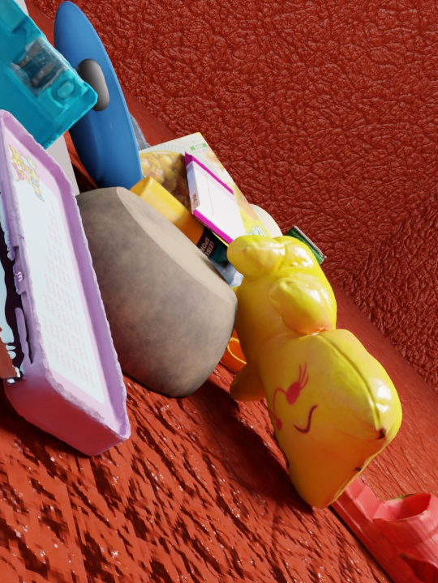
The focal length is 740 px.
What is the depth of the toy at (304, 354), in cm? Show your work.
Edge pixels: (229, 245), (366, 466)
Real span: about 19.4 cm
Span in pixels = sqrt((366 - 229)^2 + (466 - 245)^2) = 260 px
Distance from the camera = focal length * real span / span in pixels = 740 * 19.4 / 260 = 55.2 cm
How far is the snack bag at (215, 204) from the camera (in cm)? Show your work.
Edge pixels: (186, 153), (228, 245)
Real span: about 9.9 cm
Span in pixels = sqrt((228 - 186)^2 + (245 - 153)^2) = 101 px
Distance from the camera = focal length * real span / span in pixels = 740 * 9.9 / 101 = 72.5 cm
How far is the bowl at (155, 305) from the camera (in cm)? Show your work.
Edge pixels: (122, 187), (177, 397)
Real span: about 15.3 cm
Span in pixels = sqrt((177 - 122)^2 + (397 - 187)^2) = 217 px
Distance from the camera = focal length * real span / span in pixels = 740 * 15.3 / 217 = 52.2 cm
